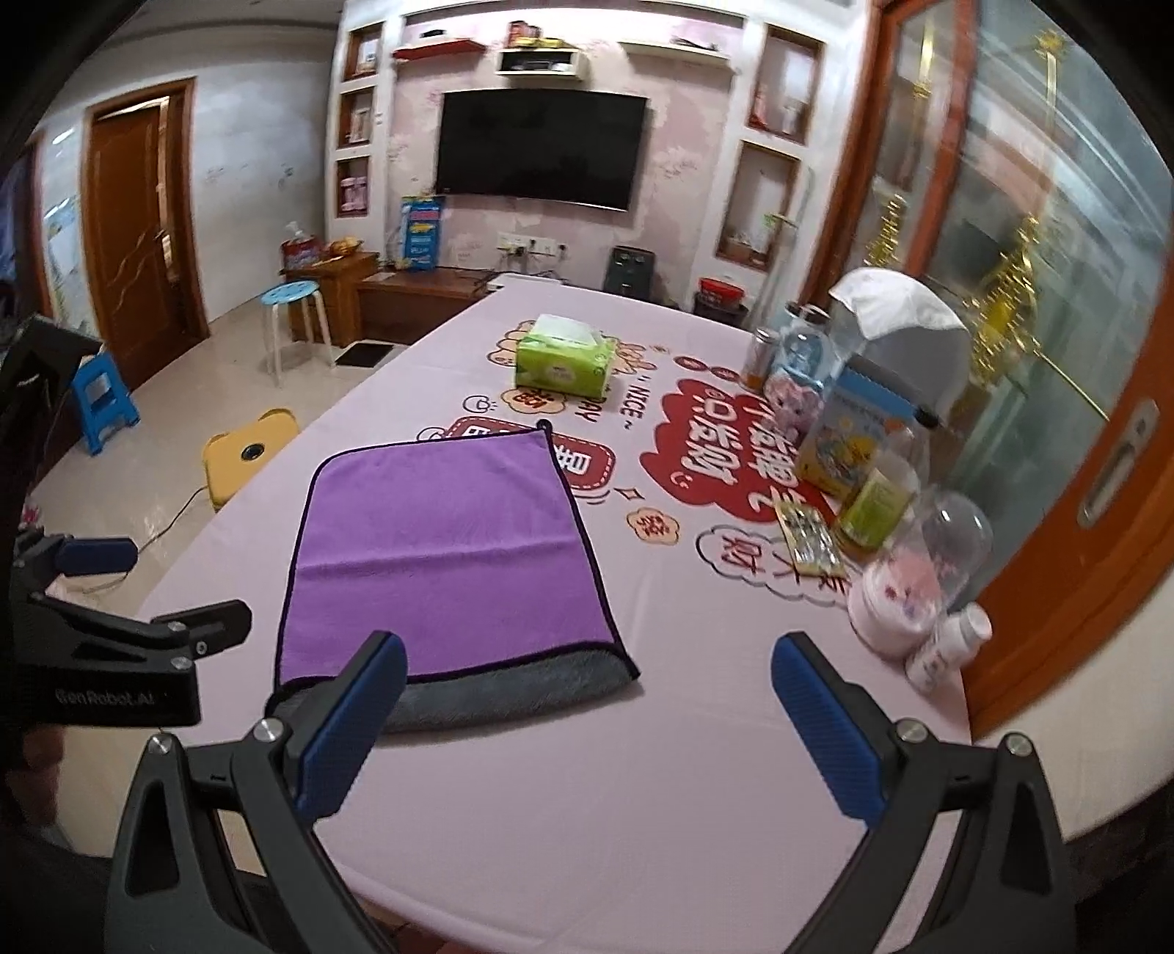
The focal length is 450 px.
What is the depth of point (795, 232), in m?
1.657
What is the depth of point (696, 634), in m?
0.386
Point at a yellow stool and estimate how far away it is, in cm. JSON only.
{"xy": [234, 455], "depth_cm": 86.7}
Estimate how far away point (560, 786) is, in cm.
27.3
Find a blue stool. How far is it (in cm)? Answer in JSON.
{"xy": [287, 293], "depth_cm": 166.7}
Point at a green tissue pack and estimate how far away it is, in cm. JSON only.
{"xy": [564, 356], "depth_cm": 60.6}
